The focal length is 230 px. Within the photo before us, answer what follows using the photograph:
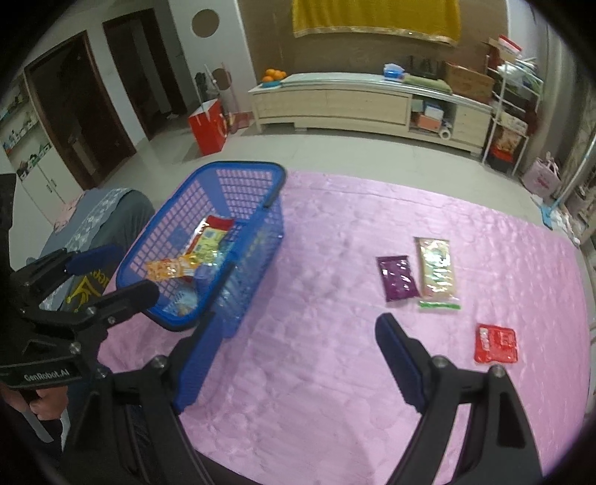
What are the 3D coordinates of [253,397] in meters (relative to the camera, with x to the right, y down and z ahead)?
(-0.060, 0.191, 0.256)

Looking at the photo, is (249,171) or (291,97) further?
(291,97)

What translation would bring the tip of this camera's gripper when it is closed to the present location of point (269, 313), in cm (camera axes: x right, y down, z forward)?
(-4.4, 5.1, 19.7)

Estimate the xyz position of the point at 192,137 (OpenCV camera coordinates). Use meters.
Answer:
(-1.067, -1.165, 1.902)

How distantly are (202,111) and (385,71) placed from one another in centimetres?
127.5

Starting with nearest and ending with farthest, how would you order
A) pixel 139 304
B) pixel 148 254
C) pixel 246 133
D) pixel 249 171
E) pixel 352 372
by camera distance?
pixel 139 304
pixel 352 372
pixel 148 254
pixel 249 171
pixel 246 133

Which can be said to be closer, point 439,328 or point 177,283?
point 439,328

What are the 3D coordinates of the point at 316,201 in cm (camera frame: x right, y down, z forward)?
(3.6, -10.4, 44.6)

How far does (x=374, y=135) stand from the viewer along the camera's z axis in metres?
1.396

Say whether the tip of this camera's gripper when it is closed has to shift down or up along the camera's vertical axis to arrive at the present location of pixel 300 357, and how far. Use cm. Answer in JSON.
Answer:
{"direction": "down", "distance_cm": 10.2}

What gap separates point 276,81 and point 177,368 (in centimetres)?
176.9

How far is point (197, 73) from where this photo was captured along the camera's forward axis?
4.637ft

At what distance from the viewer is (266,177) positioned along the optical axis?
34.1 centimetres

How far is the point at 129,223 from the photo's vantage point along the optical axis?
640 mm

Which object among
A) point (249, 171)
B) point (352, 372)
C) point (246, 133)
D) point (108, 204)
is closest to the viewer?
point (352, 372)

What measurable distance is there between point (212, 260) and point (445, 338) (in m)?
0.373

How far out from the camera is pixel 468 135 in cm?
107.6

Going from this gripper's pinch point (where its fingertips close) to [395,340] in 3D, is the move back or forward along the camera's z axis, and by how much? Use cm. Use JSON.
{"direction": "back", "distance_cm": 4.2}

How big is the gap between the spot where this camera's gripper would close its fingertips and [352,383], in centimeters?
19.1

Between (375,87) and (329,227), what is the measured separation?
126.8 cm

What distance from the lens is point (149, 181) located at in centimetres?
155.5

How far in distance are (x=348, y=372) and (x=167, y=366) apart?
0.822 feet

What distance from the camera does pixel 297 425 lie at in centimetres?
22.9

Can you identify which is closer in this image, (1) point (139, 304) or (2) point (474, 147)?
(1) point (139, 304)

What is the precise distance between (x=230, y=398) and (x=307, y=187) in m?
0.417

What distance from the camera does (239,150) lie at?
151.6 centimetres

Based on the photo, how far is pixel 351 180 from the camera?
0.471 metres
